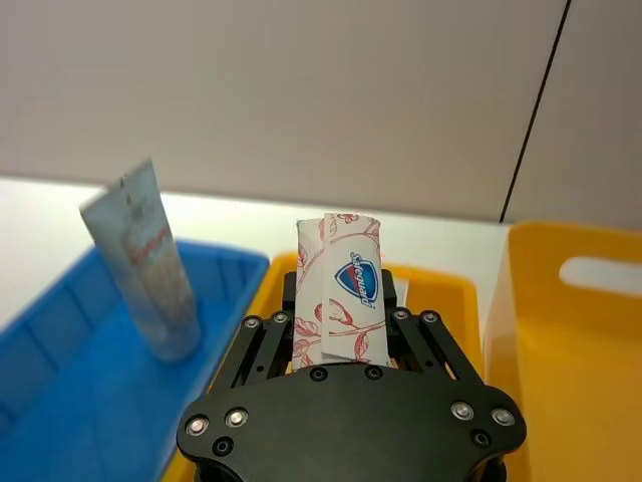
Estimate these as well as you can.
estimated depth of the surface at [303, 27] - 416 millimeters
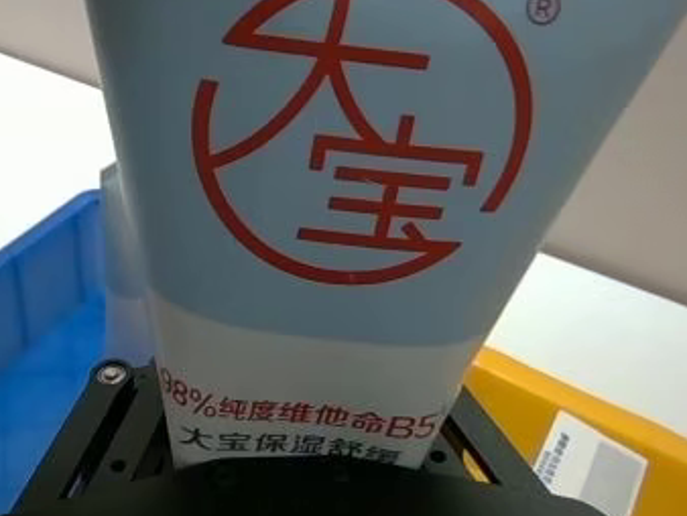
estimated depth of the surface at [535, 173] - 91 millimeters
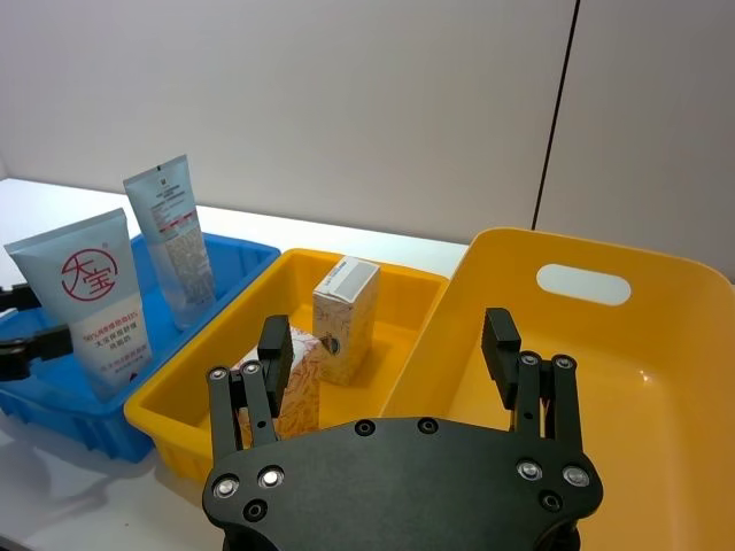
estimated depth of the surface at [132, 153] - 732 millimeters
